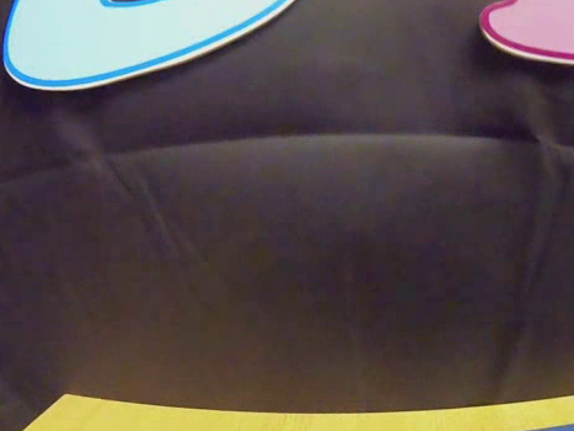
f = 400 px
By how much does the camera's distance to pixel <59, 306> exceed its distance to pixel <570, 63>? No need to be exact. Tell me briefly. Relative to pixel <570, 63>, pixel <59, 306> is further back by 0.14 m.
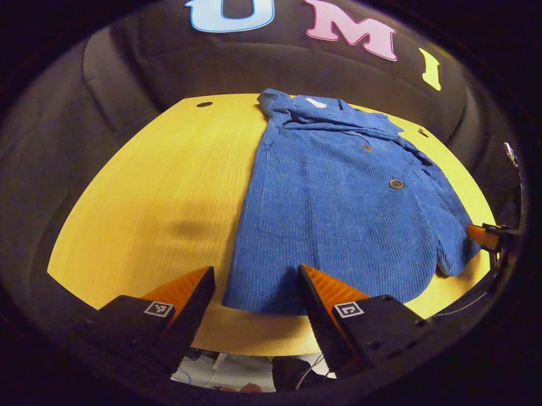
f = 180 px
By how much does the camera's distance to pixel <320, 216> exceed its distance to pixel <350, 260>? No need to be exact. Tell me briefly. Relative to pixel <350, 260>, pixel <320, 216> is further back by 0.04 m.
